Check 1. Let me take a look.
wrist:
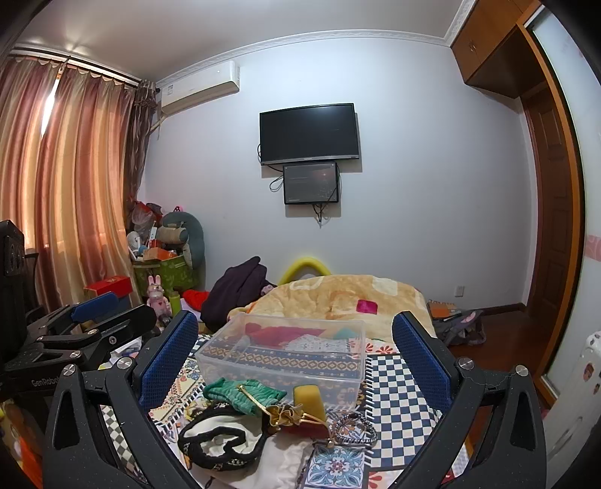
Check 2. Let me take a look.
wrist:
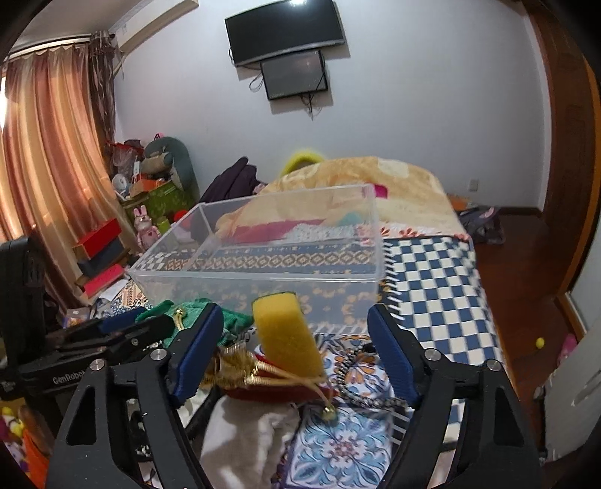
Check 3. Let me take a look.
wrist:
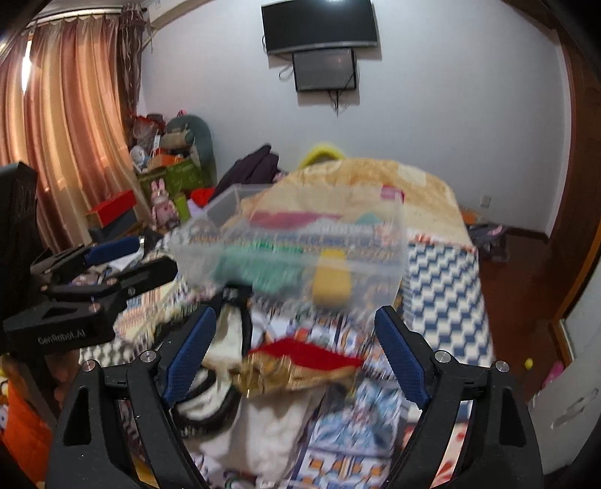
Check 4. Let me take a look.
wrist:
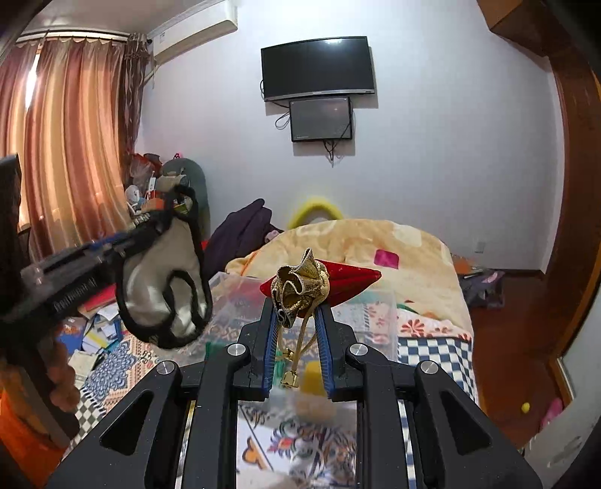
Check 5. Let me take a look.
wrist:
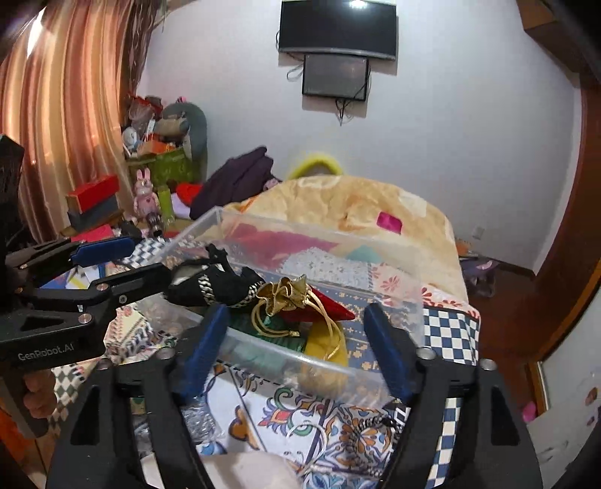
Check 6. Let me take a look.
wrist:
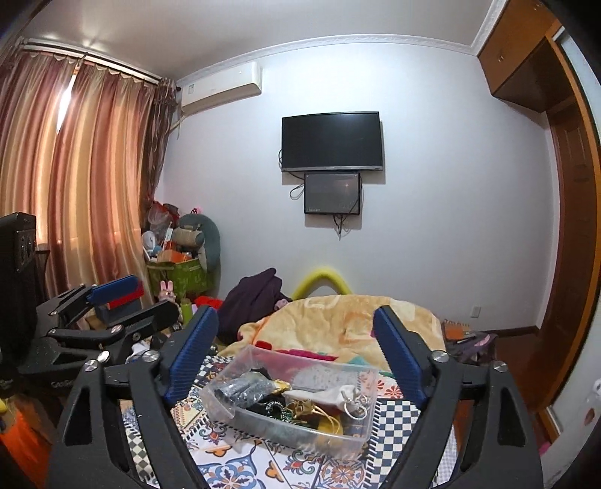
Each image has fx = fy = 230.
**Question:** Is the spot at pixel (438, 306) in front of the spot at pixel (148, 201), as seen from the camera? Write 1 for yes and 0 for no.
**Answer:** 1

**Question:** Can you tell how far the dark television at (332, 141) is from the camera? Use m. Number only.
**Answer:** 1.495

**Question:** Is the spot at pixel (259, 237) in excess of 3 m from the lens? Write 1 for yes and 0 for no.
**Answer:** 0

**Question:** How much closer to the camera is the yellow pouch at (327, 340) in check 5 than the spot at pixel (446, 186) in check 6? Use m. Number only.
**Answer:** 1.167

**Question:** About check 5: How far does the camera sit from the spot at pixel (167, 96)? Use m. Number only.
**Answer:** 1.460

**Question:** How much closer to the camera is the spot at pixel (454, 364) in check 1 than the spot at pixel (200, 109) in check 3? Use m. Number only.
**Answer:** 1.481

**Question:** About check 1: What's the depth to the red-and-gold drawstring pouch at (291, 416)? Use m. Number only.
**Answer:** 0.200

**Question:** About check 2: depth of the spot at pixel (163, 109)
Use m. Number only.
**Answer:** 1.443

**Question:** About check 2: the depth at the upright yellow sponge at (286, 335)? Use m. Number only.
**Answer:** 0.138

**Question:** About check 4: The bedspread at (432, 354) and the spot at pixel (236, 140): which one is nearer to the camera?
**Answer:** bedspread at (432, 354)

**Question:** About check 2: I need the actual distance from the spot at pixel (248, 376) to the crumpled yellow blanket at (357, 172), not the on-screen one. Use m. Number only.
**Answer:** 0.771

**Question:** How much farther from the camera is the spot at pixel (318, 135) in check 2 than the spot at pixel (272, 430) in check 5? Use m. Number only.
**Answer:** 1.275

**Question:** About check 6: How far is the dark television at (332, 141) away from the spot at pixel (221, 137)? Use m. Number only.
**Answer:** 1.001

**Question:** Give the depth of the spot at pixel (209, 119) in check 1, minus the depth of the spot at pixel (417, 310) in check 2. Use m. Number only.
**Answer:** 1.573

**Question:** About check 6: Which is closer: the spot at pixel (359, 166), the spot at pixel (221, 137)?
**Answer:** spot at pixel (359, 166)

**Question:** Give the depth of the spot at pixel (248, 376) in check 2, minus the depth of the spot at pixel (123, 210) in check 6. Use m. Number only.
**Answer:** -1.448

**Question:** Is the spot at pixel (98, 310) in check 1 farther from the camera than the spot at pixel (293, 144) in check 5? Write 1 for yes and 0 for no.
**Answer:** 0

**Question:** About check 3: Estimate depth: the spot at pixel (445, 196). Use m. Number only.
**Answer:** 0.692

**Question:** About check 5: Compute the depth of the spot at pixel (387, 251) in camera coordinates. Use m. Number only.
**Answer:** 0.245

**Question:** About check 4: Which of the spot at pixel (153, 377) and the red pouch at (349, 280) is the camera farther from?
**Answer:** red pouch at (349, 280)

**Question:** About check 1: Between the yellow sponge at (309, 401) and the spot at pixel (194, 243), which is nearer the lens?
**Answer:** yellow sponge at (309, 401)

